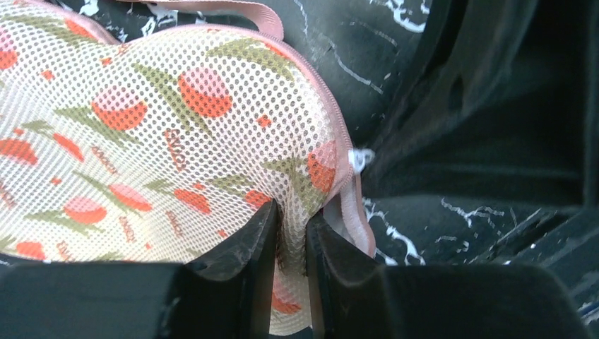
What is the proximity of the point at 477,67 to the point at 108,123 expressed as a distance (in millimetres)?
159

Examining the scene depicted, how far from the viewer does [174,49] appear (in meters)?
0.137

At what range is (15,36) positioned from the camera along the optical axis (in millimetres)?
152

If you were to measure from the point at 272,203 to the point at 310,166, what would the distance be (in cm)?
2.8

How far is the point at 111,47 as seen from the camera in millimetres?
149

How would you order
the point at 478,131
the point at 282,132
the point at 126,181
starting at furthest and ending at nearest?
the point at 126,181
the point at 282,132
the point at 478,131

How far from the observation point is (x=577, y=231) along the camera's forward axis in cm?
20.1

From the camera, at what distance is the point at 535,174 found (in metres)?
0.091

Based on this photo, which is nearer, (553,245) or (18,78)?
(18,78)

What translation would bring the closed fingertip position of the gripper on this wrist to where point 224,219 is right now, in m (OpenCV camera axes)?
(-0.035, 0.006, 0.014)

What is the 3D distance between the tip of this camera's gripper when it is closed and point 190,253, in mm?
78

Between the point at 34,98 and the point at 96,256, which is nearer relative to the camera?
the point at 34,98

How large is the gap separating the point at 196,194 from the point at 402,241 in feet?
0.472

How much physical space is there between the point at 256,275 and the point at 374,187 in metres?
0.074

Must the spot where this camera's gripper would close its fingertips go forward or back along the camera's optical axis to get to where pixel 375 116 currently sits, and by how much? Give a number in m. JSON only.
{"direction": "forward", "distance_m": 0.049}

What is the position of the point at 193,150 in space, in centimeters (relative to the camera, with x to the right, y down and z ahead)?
(-4.9, -1.0, 14.8)

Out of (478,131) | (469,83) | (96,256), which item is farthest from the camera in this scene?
(96,256)

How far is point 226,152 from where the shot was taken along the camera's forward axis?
144mm

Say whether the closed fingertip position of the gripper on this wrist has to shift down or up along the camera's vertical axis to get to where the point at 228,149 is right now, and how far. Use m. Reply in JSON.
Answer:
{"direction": "up", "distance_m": 0.030}

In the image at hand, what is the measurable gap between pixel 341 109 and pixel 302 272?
0.111 metres

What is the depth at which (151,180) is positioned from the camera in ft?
0.548

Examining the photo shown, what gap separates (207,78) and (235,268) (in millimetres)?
91

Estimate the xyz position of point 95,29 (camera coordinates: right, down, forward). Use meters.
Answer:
(-0.105, -0.075, 0.159)

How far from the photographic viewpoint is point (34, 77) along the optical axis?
155 millimetres

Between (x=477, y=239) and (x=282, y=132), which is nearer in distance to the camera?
(x=282, y=132)

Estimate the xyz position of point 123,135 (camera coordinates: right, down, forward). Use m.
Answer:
(-0.086, -0.018, 0.154)

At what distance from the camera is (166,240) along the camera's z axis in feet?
0.625
